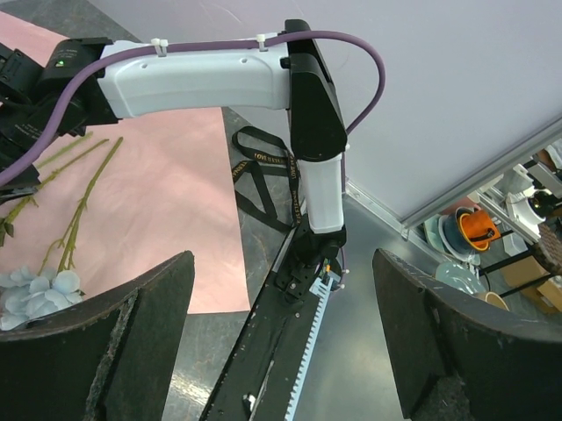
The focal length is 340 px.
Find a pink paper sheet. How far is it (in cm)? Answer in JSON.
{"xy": [161, 202], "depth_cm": 59.9}
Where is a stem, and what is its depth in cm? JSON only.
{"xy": [67, 263], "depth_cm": 47.6}
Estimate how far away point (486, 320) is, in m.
0.073
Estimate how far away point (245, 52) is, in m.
0.327
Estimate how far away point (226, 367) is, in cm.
52.1
